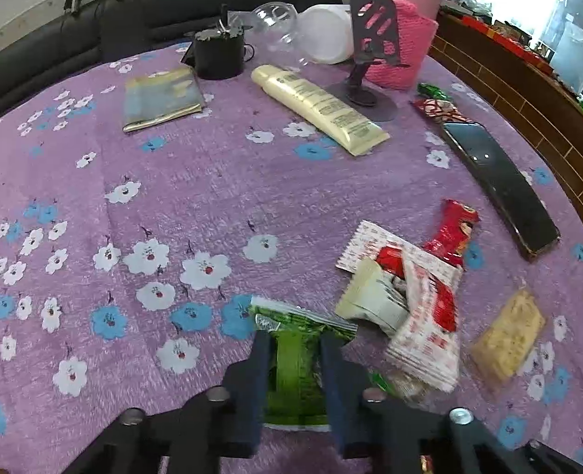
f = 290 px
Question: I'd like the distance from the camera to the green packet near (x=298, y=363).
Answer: Around 10.1cm.

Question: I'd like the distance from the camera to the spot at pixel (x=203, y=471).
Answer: Around 4.4cm.

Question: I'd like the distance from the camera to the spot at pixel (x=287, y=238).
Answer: Around 16.8cm.

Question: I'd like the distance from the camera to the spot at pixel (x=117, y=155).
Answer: Around 20.1cm.

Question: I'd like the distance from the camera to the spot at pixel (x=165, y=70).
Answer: Around 28.6cm.

